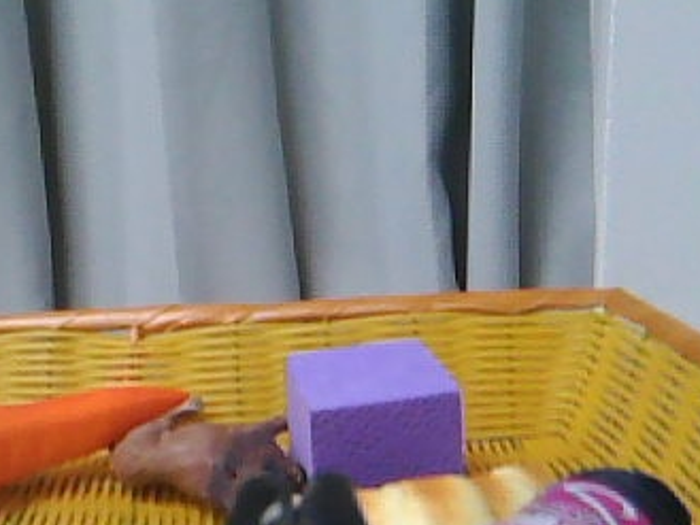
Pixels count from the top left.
> Guess how far the spot at (156, 75) is from the lens. Give it in m.
0.629 m
> Guess how far the spot at (471, 288) is from the lens. Give it in m.
0.676 m
> Guess how far the spot at (220, 434) is from the lens. Give it in m.
0.427 m
> Guess how far the spot at (175, 409) is from the lens. Give it in m.
0.466 m
> Guess how far the spot at (473, 192) is from the lens. Give it in m.
0.663 m
